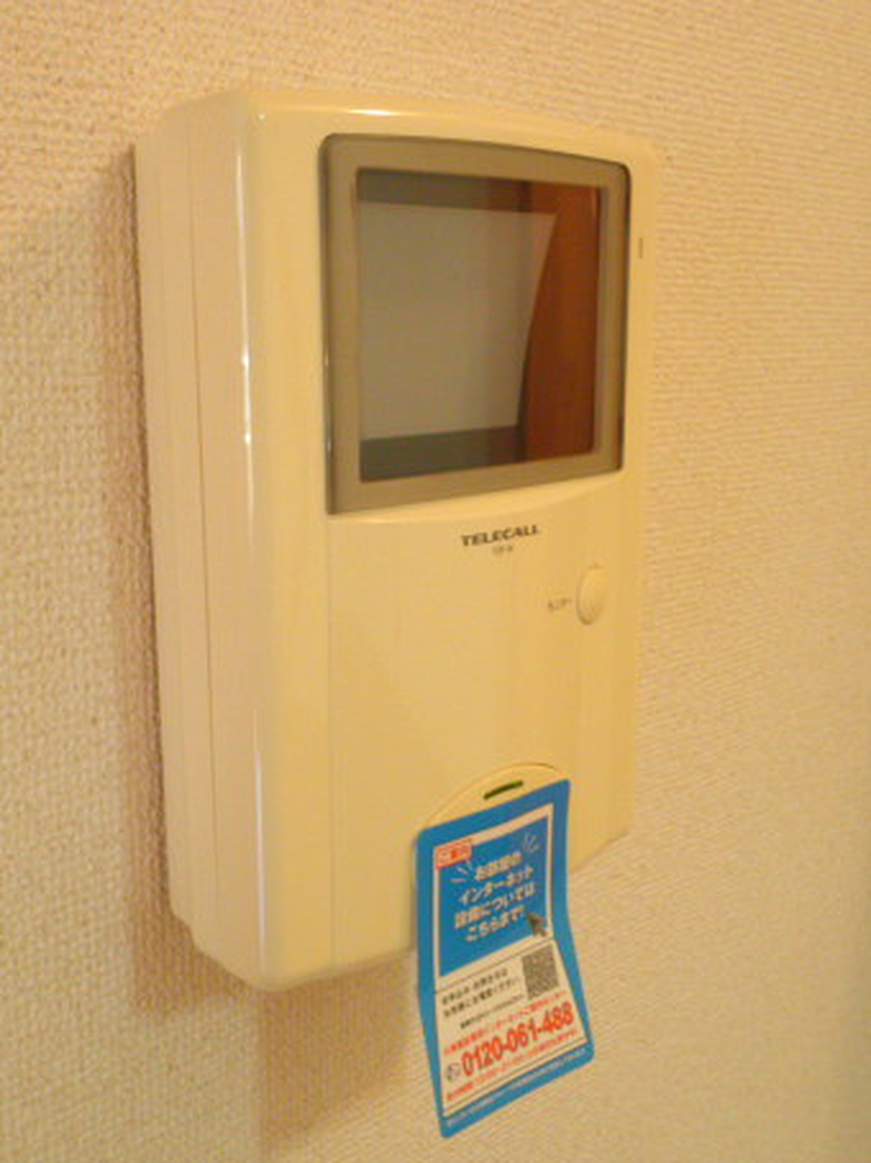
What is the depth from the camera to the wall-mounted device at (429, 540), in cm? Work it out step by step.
Edges: (378, 104), (378, 964)
Real span across the view ≈ 24.0 cm
Span in pixels = 964 - 104 = 860 px
Focal length ≈ 1230 px
Distance from the camera = focal length · real span / span in pixels = 1230 · 24.0 / 860 = 34.3 cm
